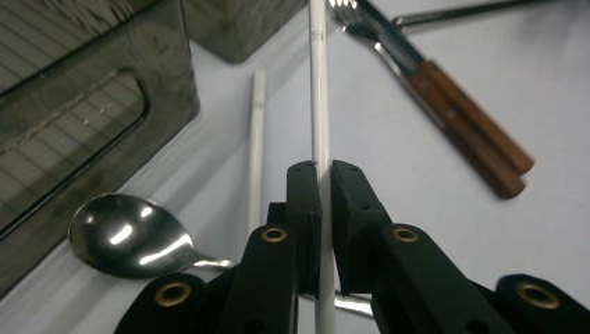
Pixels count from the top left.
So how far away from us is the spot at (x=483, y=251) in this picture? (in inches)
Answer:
About 6.5 in.
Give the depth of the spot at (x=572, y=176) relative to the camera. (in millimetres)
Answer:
About 199 mm.
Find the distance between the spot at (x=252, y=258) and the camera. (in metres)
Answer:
About 0.061 m.
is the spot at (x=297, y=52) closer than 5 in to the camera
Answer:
No.
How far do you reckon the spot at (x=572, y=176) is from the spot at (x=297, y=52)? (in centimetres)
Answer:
About 20.3 cm.
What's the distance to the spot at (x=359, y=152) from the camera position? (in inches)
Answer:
About 7.2 in.
